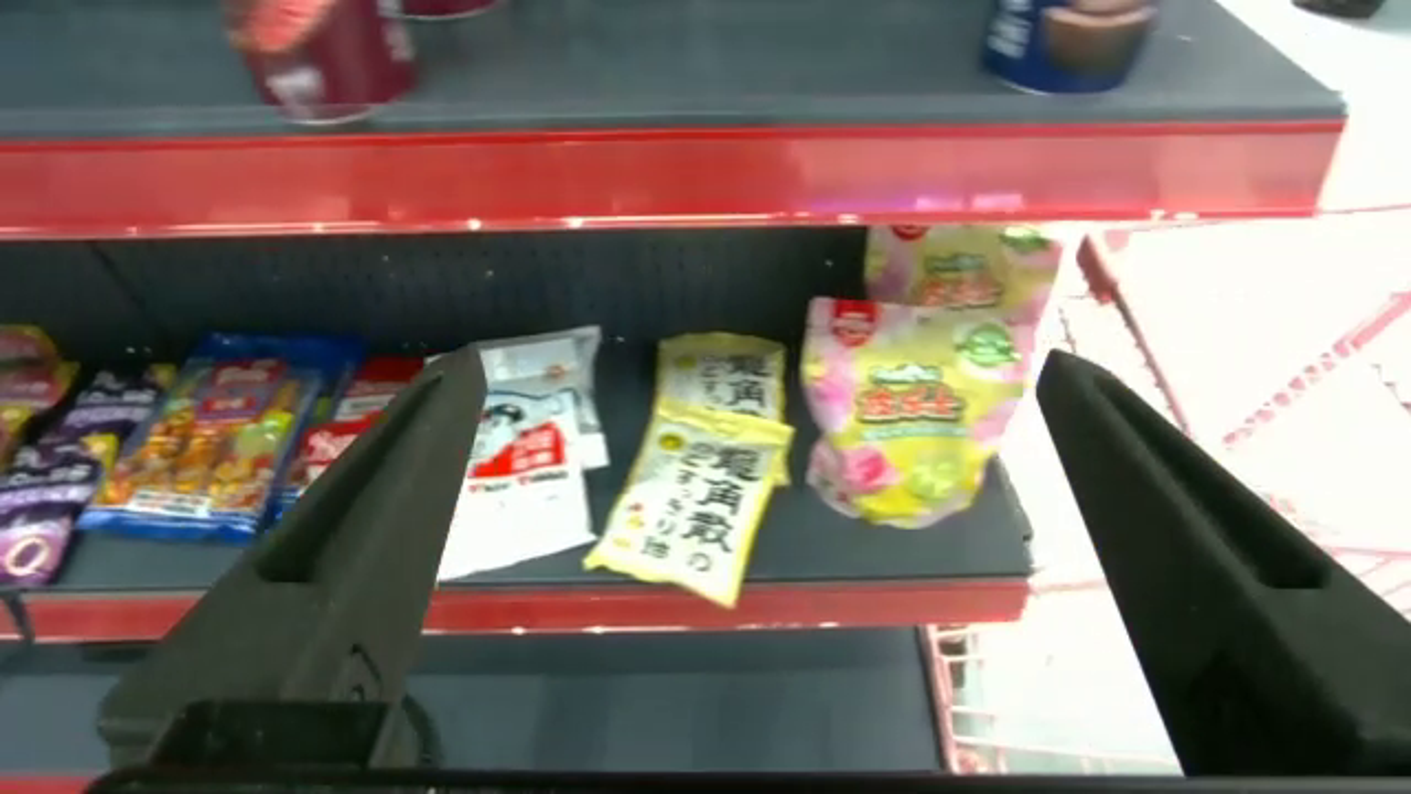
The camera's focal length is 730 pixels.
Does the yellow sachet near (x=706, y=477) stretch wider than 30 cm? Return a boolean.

False

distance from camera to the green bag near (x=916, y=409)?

About 57.5 cm

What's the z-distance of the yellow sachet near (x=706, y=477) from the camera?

About 65.6 cm

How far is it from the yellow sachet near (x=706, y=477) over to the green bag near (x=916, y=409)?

About 19.4 cm

